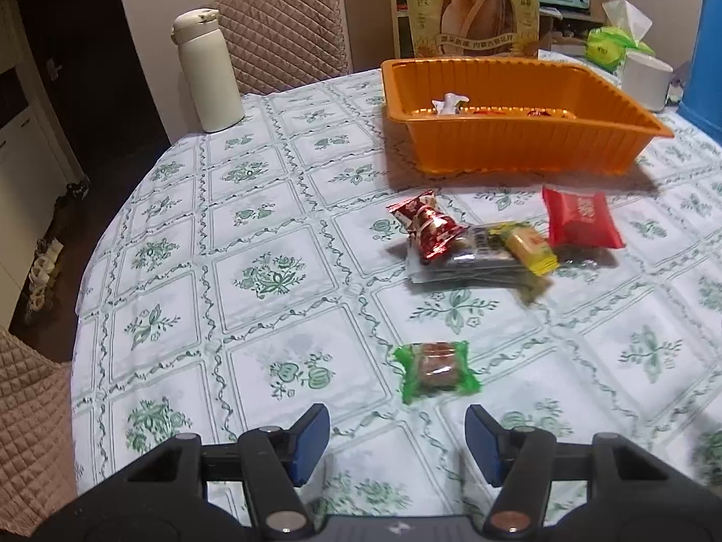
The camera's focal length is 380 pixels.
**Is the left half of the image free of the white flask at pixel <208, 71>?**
no

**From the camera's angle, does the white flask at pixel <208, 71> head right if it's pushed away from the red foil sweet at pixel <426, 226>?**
no

